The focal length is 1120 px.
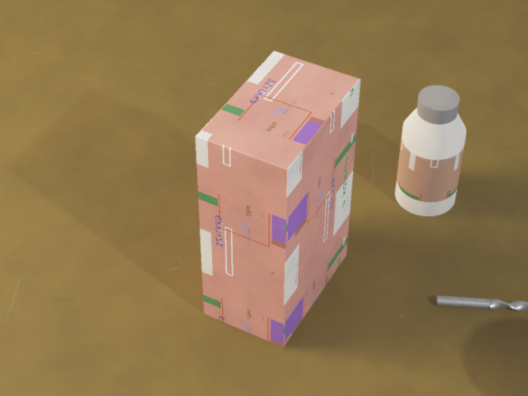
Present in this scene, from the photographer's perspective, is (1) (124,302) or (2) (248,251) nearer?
(2) (248,251)

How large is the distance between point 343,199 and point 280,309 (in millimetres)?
93

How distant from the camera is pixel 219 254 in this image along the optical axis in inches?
29.18

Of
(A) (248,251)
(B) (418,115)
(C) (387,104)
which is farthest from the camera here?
(C) (387,104)

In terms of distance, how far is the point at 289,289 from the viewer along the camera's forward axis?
0.740 metres

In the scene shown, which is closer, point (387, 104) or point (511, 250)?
point (511, 250)

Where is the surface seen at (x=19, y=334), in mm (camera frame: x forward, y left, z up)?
(779, 171, -95)

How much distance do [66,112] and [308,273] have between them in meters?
0.304

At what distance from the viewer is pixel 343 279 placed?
0.818 metres

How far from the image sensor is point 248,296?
0.754 m

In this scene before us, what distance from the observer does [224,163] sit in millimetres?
682

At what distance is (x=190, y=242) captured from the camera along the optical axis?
0.845m

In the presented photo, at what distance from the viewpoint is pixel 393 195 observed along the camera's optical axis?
884 mm

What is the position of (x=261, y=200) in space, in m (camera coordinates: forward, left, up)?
(0.686, 0.001, -0.001)

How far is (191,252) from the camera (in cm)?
83.8

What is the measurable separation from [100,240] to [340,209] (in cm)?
19.1

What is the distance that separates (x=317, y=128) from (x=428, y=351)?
189 mm

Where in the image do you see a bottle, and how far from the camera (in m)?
[431,153], 0.823 m
